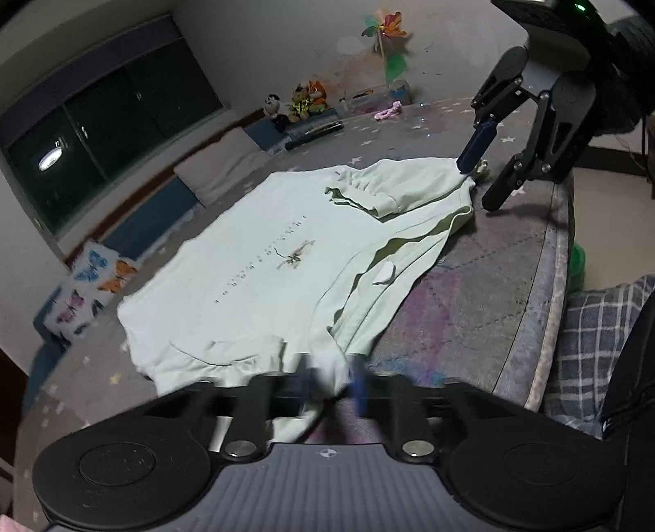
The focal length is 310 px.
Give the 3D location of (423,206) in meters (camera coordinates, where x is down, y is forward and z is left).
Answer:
(-0.073, 0.263, -0.084)

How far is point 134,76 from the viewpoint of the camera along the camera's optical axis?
1860mm

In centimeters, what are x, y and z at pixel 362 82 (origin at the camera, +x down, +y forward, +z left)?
(-133.5, 166.3, -20.4)

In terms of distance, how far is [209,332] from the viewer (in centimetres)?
26.8

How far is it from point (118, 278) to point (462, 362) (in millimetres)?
1703

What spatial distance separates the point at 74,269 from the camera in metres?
1.262

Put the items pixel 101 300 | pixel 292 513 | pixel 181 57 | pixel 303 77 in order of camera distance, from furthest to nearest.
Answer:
pixel 181 57, pixel 303 77, pixel 101 300, pixel 292 513

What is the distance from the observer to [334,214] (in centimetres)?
33.3

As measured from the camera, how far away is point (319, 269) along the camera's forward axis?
263mm

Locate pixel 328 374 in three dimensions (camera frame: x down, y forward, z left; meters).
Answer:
(0.049, 0.164, 0.002)

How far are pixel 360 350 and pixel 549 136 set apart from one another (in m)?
0.204

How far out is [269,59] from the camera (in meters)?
1.863

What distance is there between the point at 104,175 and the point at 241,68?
151.1 cm

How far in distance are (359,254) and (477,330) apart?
0.382 ft

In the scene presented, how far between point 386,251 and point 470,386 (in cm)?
15.8

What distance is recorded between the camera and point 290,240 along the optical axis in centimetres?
33.4

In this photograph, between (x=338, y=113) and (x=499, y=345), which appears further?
(x=338, y=113)

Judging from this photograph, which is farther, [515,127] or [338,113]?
[338,113]

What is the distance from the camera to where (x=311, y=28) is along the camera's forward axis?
1479 mm

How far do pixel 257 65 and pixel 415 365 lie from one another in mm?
2677

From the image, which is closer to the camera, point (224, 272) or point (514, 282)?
point (514, 282)

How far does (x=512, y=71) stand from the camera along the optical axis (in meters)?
0.179

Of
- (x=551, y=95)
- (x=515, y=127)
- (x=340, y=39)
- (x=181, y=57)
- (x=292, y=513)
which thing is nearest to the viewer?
(x=292, y=513)
